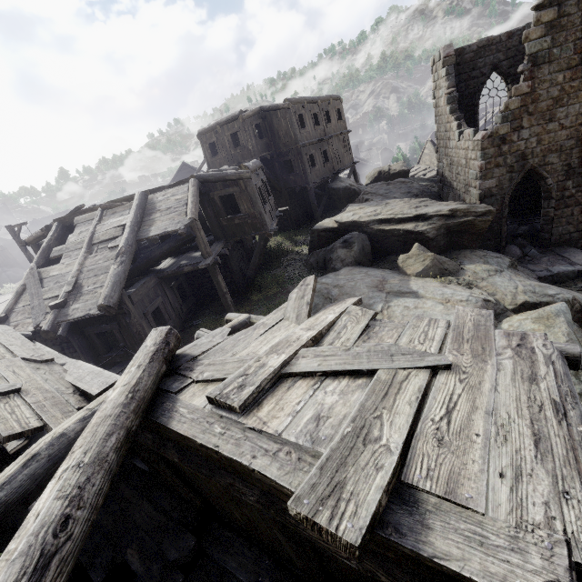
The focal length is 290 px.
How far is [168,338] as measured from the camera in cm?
407

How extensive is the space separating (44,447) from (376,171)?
32897mm

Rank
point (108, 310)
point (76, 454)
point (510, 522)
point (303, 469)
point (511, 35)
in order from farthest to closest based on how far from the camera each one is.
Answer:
point (511, 35) > point (108, 310) > point (76, 454) > point (303, 469) > point (510, 522)

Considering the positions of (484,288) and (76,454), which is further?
(484,288)

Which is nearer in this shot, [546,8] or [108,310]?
[108,310]

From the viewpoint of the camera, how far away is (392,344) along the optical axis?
3.46m

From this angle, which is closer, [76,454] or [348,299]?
[76,454]

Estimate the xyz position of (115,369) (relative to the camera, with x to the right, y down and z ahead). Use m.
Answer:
(-6.34, 2.85, 10.55)

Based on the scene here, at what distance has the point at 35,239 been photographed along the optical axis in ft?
46.7

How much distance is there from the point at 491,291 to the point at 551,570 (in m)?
9.91

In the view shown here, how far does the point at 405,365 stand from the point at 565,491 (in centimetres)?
146

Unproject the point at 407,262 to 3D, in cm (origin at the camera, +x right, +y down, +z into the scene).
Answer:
(479, -118, 1194)

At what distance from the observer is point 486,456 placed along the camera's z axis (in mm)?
2033

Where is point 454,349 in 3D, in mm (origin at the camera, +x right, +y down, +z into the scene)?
(1862, 669, 3320)

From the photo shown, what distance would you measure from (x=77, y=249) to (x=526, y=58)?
19.2 m

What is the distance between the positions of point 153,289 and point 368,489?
11.7 m

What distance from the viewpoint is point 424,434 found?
89.1 inches

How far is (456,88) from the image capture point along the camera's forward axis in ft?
52.5

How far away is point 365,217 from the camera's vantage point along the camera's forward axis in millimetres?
14266

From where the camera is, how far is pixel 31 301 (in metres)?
10.5

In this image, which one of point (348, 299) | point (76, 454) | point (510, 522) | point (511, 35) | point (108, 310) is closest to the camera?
point (510, 522)

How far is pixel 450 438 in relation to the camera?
2.20 m

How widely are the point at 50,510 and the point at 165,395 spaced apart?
1.44 meters
